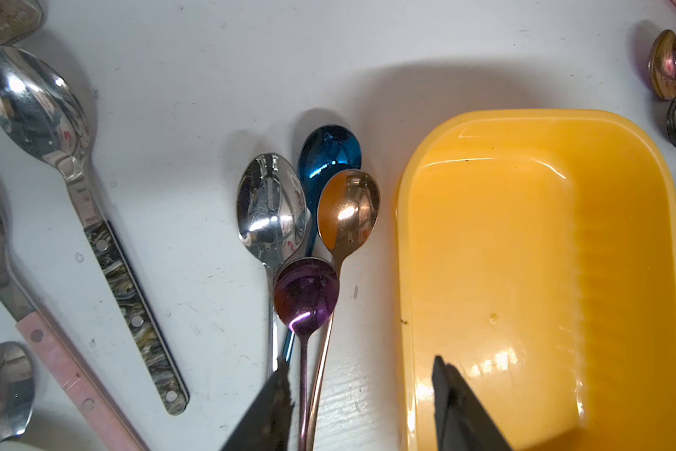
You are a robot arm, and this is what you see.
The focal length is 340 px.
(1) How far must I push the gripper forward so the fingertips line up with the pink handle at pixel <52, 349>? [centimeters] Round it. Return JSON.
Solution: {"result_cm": 7}
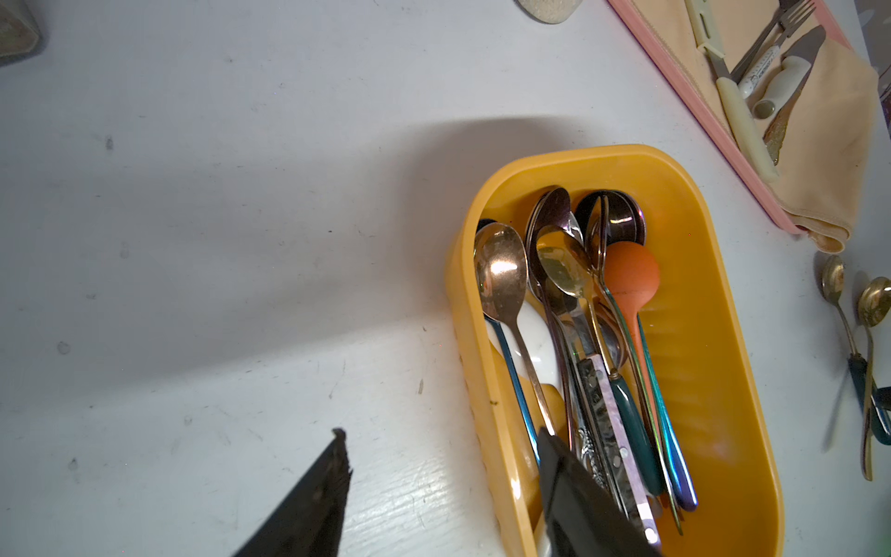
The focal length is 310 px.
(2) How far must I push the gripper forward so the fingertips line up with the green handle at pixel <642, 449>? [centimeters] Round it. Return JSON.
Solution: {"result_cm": 7}
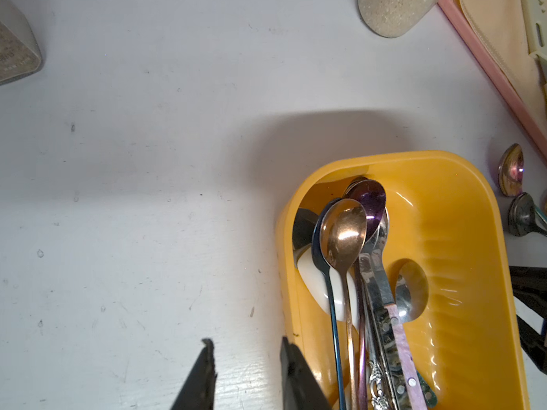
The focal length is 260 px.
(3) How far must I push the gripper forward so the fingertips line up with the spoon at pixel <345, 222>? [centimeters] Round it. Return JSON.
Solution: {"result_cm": 11}
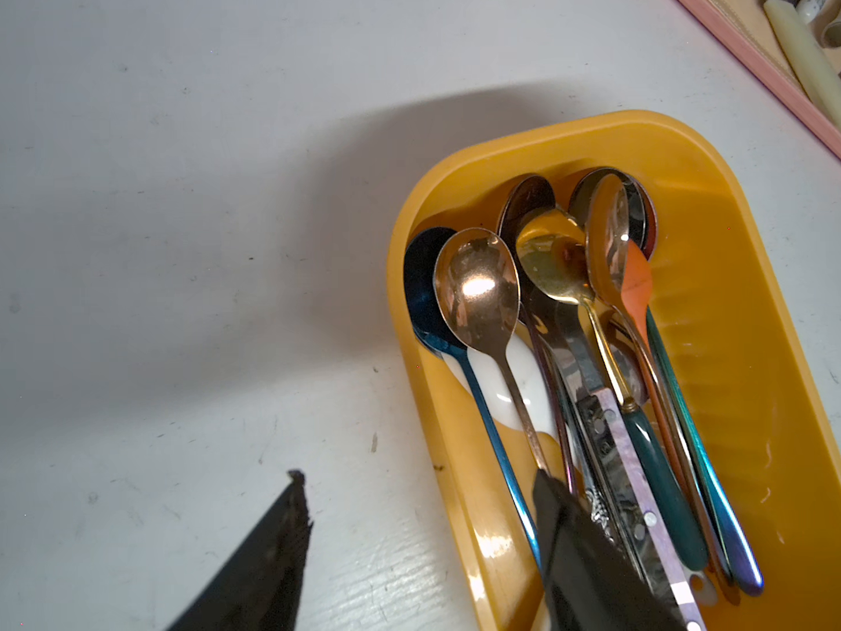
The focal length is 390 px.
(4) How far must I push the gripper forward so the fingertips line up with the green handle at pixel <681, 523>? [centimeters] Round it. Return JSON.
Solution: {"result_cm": 5}
